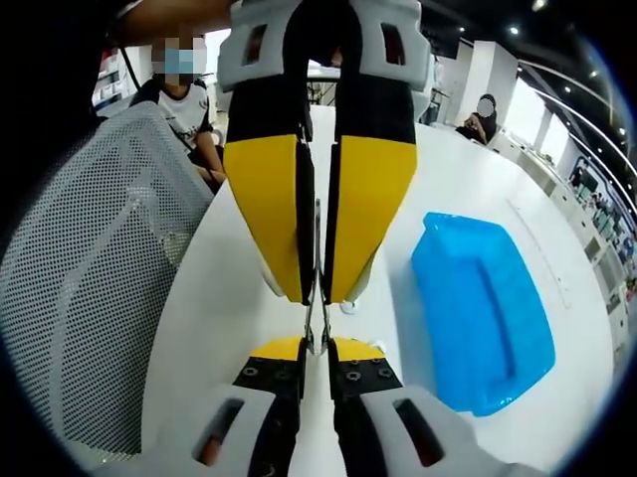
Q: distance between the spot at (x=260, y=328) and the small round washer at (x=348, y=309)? approx. 70 millimeters
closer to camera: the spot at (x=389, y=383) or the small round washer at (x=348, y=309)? the spot at (x=389, y=383)
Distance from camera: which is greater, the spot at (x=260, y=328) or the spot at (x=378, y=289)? the spot at (x=378, y=289)
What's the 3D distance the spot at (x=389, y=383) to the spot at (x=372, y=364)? approx. 15 millimeters
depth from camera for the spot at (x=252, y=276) approx. 171 millimeters
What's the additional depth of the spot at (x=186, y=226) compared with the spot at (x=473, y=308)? approx. 55 millimeters
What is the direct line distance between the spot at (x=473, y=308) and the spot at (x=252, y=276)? approx. 212 millimeters
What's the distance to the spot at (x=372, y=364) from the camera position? approx. 76 millimeters
